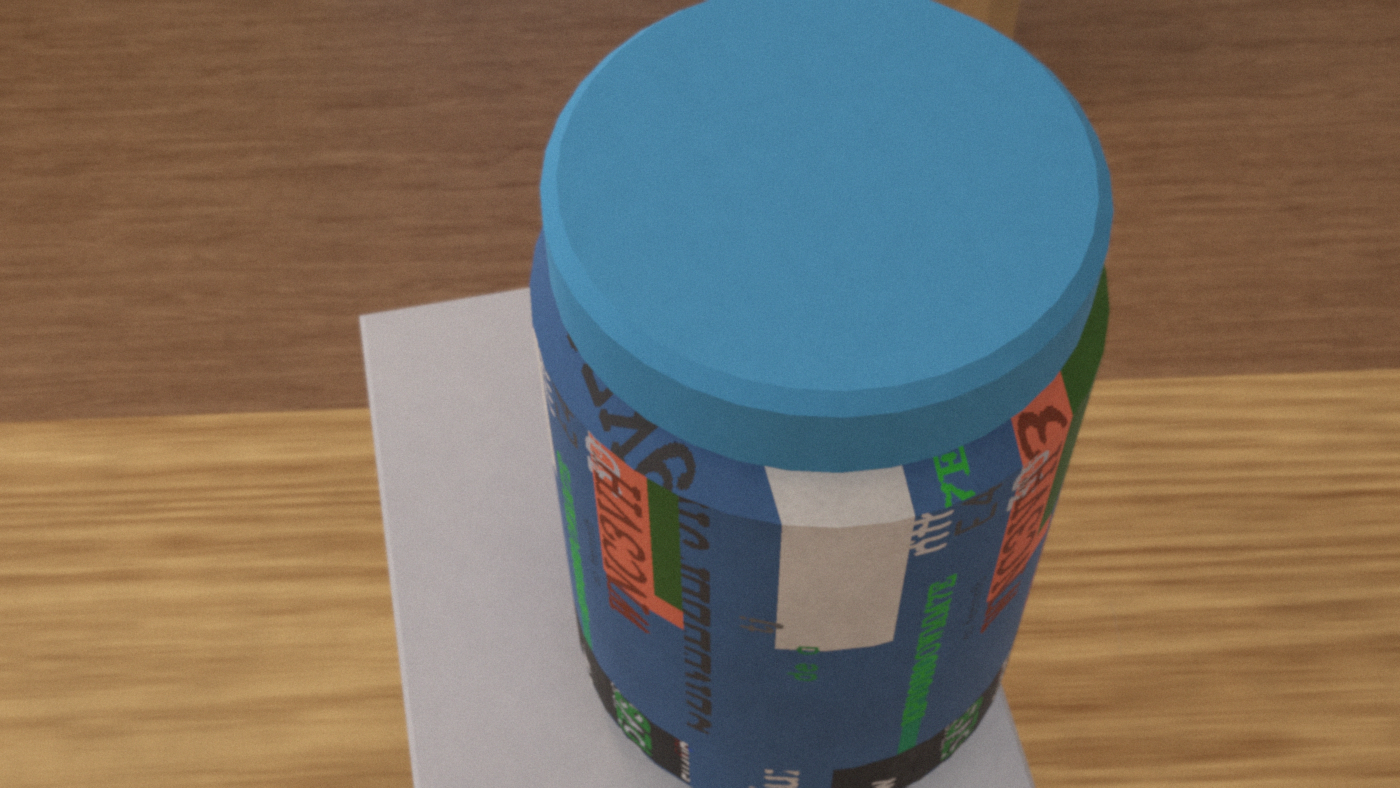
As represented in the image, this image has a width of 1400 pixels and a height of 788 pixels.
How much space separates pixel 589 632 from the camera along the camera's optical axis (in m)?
0.260

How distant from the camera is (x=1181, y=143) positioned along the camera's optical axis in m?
1.726

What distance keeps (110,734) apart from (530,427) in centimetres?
34.6

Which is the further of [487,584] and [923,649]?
[487,584]

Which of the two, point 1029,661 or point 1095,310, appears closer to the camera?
point 1095,310

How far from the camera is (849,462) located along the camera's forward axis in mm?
190

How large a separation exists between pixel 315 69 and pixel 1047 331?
1.699 m

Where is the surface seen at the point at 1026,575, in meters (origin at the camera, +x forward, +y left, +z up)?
(0.237, -0.044, -0.025)

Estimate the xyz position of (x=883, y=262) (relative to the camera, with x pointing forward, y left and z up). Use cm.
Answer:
(19.1, -2.0, 1.4)

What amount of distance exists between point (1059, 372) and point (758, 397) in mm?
41

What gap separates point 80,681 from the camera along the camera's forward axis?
1.989 ft

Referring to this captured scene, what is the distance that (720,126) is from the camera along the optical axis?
20.3cm

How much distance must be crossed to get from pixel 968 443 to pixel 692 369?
0.034 metres

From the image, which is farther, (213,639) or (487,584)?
(213,639)

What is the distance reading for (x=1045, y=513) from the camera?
22.4cm

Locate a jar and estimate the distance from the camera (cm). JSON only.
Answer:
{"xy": [813, 376], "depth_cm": 18.3}

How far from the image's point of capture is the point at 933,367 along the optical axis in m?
0.183

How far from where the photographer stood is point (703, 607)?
218 mm
